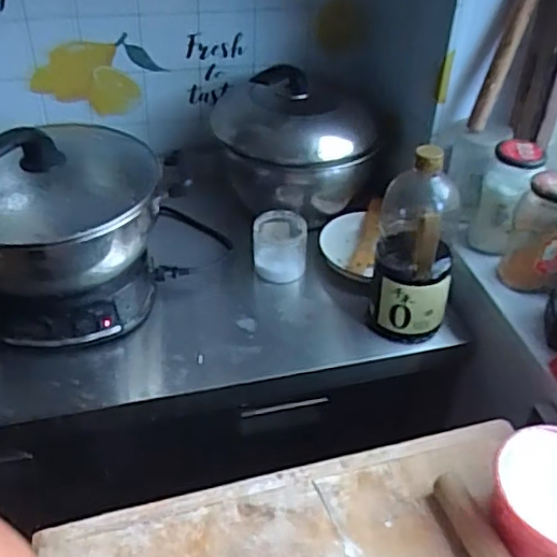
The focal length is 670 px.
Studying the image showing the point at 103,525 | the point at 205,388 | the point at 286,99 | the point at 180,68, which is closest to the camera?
the point at 103,525

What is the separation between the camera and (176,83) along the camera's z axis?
1.24 meters

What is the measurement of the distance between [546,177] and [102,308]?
0.62 metres

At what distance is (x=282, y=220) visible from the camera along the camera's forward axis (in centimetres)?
109.0

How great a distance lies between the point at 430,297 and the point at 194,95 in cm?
62.0

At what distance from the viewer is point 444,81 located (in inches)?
39.09

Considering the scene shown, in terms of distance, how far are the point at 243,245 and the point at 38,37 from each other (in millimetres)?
502

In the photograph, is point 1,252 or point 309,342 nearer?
point 1,252

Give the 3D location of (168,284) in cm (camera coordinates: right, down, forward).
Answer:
(-17.4, 0.9, 105.9)

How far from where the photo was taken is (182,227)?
1197 mm

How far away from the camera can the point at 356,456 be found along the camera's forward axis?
78.7 centimetres

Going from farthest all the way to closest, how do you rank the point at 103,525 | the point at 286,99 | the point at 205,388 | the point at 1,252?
the point at 286,99 > the point at 205,388 > the point at 1,252 > the point at 103,525

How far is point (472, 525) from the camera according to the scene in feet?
2.27

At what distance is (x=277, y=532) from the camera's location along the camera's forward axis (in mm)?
709

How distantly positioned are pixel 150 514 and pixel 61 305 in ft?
1.09

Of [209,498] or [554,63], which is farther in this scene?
[554,63]

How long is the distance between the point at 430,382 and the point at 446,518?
1.003ft

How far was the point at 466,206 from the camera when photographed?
1.04 metres

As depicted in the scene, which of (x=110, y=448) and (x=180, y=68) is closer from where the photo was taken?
(x=110, y=448)

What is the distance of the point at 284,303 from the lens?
105.7 centimetres

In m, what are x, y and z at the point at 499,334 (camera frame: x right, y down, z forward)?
(0.311, 0.079, 0.945)

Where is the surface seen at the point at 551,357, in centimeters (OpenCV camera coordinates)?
(35.2, 10.2, 86.7)

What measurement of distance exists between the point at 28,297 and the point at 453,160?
67.2 centimetres
